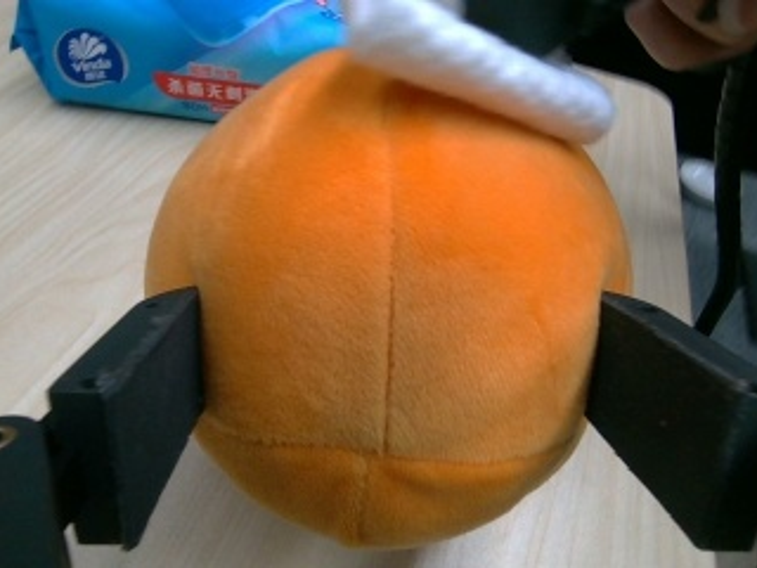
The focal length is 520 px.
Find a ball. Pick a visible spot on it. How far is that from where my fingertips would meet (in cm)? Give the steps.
Where the fingertips would meet: pixel (389, 318), depth ≈ 11.4 cm
Ball: pixel (389, 294), depth ≈ 7.2 cm
Ahead = object depth − fingertip depth = 7.2 − 11.4 = -4.2 cm
Right of the fingertips ≈ -0.3 cm
Down from the fingertips ≈ -0.6 cm
Distance = √(ahead² + right² + down²) = √((-4.2)² + (-0.3)² + (-0.6)²) = 4.3 cm
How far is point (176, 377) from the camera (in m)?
0.077
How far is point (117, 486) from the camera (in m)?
0.063
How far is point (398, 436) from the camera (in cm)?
7.4
